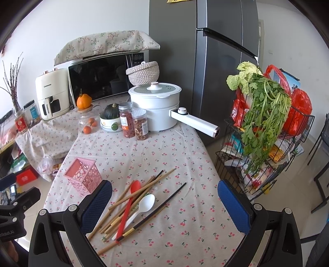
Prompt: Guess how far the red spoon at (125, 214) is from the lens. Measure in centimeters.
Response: 26.6

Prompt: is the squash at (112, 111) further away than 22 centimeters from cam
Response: Yep

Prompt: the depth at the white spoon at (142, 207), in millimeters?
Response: 290

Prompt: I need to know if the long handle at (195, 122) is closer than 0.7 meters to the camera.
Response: Yep

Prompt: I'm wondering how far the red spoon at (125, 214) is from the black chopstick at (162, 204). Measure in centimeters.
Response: 9.8

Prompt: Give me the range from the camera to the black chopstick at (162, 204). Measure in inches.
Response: 11.8

